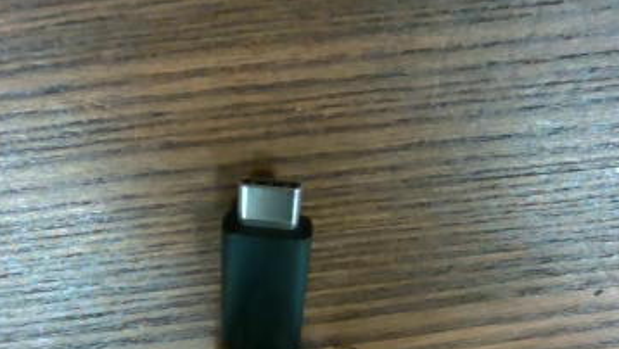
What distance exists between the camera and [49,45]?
0.06 m

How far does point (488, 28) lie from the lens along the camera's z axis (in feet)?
0.23

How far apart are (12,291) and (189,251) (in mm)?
28

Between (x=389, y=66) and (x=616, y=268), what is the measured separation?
5.4cm

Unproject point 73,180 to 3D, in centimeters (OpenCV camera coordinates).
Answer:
(-3.2, 0.1, 7.3)

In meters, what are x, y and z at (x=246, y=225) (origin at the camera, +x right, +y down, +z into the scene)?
(-0.009, 0.007, 0.077)

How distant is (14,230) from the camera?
0.08m

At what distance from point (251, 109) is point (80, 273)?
37 millimetres

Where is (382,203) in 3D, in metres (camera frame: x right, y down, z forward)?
(0.010, 0.004, 0.081)

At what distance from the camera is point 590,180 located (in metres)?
0.08

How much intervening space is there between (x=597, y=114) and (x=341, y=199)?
1.42 inches

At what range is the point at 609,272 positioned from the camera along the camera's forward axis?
0.09m

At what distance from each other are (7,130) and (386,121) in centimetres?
4.8

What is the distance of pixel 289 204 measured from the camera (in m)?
0.07

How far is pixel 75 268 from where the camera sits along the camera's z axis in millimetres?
81

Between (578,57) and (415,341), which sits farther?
(415,341)

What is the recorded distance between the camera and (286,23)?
66 millimetres

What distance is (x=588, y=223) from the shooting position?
0.286ft
